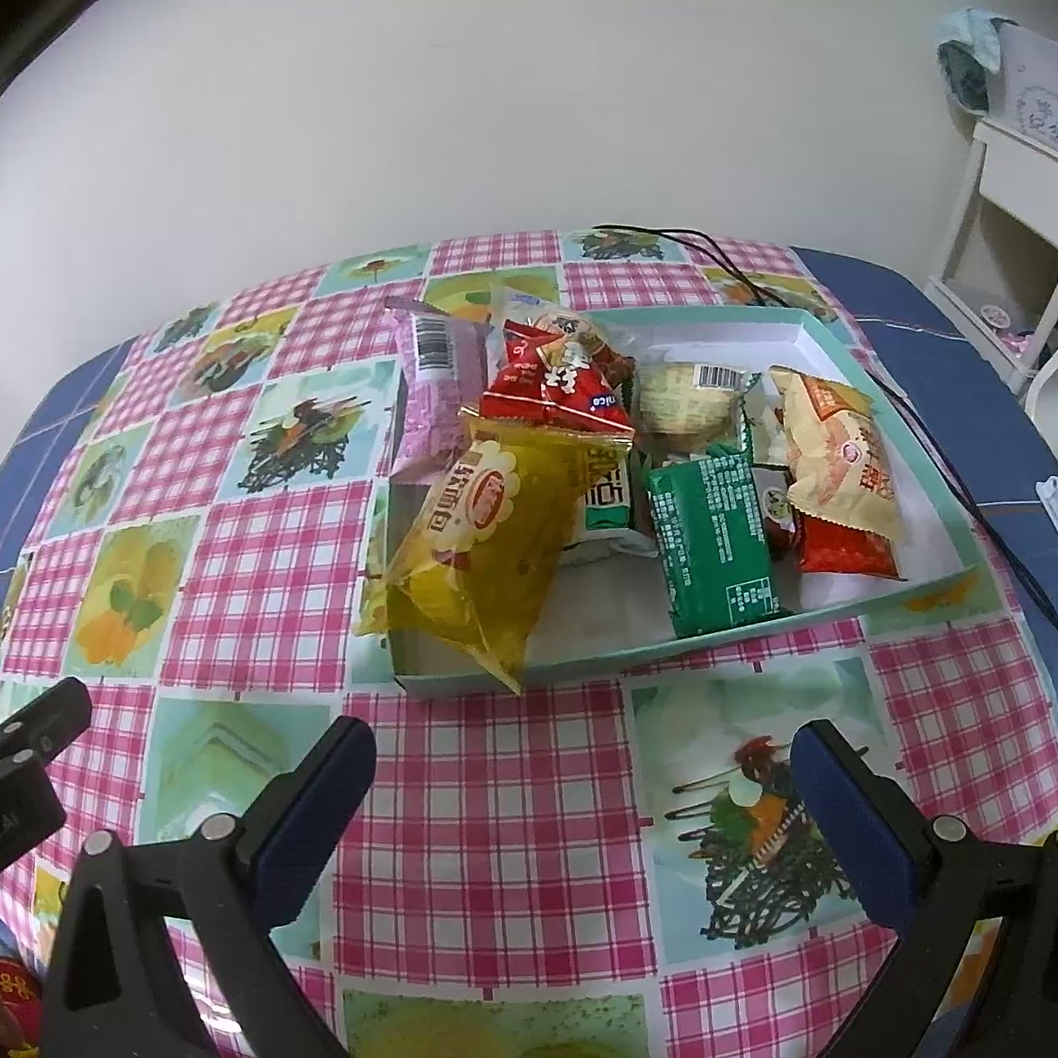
Printed on a clear overhead transparency and flipped over, which side of the yellow bread packet @ (472, 570) would the green packet @ (702, 501) show up on, right or left? -> left
Which of the yellow bread packet @ (472, 570) or the purple packet @ (440, 351) would a wiper moving downward from the image's top border reach sooner? -> the purple packet
Shove the purple packet @ (440, 351) toward the green packet @ (702, 501): does it go left or right in this picture? -> right
